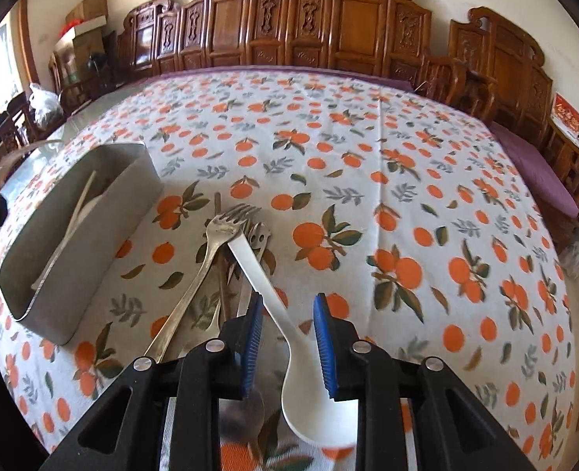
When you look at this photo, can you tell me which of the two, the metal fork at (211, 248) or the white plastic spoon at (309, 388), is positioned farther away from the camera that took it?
the metal fork

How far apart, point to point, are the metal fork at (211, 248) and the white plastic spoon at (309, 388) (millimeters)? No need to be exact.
around 116 mm

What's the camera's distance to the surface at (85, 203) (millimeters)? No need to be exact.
around 198 mm

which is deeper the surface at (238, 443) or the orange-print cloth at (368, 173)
the orange-print cloth at (368, 173)

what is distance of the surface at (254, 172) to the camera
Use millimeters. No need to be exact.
around 244 mm

